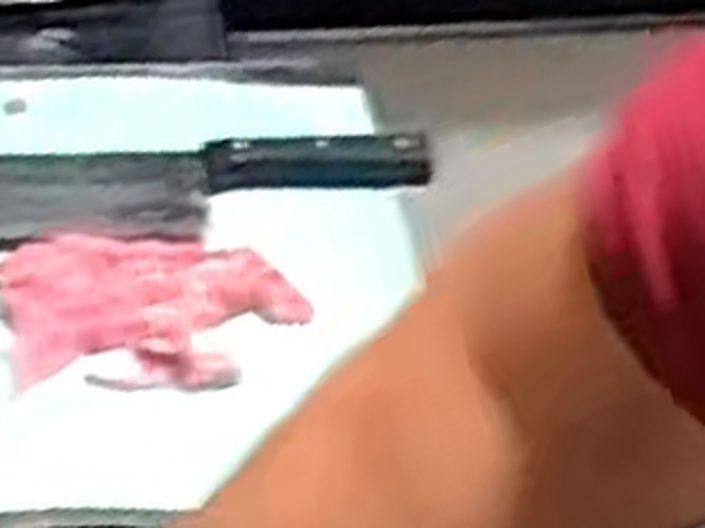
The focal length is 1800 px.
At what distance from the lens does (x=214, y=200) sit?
2.762 feet

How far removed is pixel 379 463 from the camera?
0.371 meters

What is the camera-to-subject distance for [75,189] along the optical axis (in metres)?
0.850

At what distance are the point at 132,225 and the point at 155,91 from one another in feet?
0.518

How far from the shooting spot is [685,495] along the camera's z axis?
37.3cm

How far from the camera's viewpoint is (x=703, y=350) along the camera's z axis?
32.6 cm

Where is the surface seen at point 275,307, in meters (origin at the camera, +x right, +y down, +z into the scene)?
(-0.033, 0.019, 0.778)

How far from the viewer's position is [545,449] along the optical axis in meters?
0.372

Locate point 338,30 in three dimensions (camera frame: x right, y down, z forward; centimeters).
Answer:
(-0.9, -14.9, 114.8)

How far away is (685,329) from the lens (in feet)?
1.073

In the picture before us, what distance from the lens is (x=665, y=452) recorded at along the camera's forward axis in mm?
373

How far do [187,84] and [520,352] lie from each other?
0.610m

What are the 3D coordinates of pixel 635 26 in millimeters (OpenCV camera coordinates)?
(183, -156, 1199)

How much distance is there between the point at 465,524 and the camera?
37.2 centimetres

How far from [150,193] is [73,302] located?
9.4 cm
